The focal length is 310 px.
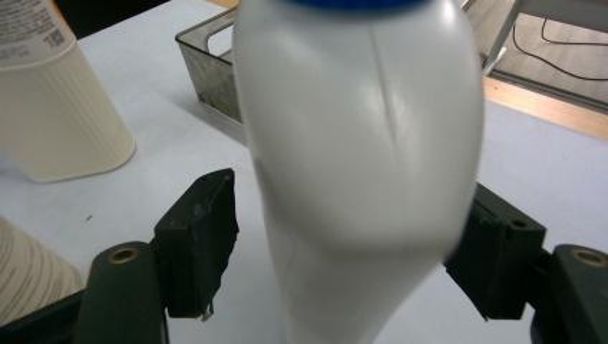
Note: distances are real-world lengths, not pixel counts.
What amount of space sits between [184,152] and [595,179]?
15.41 inches

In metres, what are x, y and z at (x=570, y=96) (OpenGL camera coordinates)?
(1.182, 0.336, -1.365)

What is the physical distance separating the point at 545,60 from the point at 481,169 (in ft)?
5.691

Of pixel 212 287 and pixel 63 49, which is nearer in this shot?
pixel 212 287

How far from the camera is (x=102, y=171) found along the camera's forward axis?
0.966ft

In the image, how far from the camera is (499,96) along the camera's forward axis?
1.285 ft

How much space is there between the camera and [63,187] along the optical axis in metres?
0.288

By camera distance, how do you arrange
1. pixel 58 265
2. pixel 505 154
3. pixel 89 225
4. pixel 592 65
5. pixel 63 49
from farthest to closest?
pixel 592 65
pixel 505 154
pixel 89 225
pixel 63 49
pixel 58 265

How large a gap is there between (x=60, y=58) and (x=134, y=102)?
0.148 m

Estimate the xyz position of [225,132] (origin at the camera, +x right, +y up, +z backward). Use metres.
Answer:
(-0.081, 0.042, -0.329)

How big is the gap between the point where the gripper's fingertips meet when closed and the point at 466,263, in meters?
0.048

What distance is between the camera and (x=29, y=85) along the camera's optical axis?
0.722 feet

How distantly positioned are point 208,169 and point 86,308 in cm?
25.2

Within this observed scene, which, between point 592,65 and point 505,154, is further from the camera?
point 592,65

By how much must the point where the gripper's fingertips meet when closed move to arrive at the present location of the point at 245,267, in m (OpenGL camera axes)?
(-0.052, -0.064, -0.124)

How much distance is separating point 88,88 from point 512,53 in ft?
6.295

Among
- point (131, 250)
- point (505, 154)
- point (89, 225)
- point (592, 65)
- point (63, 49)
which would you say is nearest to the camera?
point (131, 250)

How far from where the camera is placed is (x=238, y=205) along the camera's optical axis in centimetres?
27.1

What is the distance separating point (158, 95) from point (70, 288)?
0.827 ft

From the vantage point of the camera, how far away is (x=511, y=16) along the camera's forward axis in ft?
4.500

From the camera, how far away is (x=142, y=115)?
35.1cm

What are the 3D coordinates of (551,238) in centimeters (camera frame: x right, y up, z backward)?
(20.0, -5.3, -24.9)

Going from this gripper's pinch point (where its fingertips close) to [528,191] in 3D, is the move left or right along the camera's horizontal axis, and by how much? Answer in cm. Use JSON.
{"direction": "right", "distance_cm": 19.4}

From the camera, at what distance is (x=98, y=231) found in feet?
0.843

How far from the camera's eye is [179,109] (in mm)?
355

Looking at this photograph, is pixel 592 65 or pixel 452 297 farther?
pixel 592 65

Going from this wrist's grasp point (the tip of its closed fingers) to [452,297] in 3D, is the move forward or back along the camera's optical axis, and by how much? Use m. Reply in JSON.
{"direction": "forward", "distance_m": 0.108}
